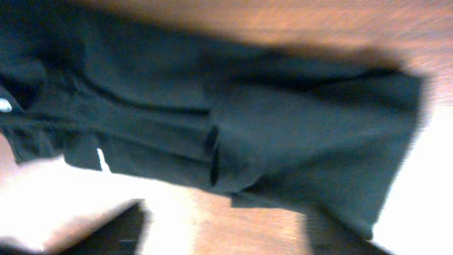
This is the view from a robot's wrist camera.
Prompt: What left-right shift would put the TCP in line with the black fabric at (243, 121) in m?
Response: right by 0.014m

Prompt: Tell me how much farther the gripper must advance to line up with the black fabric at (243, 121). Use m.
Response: roughly 0.099m

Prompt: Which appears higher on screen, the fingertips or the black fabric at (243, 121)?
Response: the black fabric at (243, 121)

